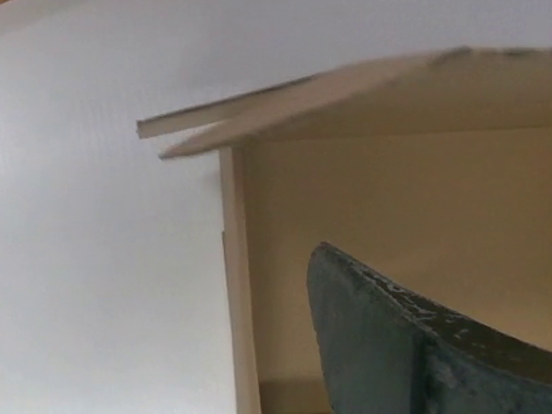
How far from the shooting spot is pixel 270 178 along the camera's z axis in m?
0.385

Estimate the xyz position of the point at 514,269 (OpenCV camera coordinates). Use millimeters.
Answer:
(152, 40, 416)

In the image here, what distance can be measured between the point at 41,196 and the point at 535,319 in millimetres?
329

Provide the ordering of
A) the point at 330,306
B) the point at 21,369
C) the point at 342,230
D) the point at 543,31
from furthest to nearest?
the point at 543,31 > the point at 342,230 > the point at 21,369 > the point at 330,306

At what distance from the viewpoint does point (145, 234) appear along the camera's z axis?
1.206 ft

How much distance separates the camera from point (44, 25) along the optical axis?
0.361 meters

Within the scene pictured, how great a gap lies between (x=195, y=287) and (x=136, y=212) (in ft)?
0.200

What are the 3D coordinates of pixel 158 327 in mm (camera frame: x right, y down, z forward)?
(-75, 76, 366)

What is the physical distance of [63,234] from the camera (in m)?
0.356

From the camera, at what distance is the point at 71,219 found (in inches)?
14.10

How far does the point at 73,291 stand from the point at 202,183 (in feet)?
0.350

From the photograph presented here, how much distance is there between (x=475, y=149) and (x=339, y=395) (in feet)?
1.054

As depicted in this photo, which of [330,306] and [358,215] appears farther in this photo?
[358,215]

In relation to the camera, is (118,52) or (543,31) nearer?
(118,52)

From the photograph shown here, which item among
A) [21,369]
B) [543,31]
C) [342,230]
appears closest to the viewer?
[21,369]

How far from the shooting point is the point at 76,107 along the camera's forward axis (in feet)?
1.191

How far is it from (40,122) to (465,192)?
283 millimetres

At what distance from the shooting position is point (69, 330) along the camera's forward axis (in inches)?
13.93

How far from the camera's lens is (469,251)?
0.410m

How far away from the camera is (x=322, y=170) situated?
0.393 meters

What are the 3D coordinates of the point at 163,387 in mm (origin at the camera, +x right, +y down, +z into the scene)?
(-71, 113, 364)

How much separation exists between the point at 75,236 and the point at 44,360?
0.079m
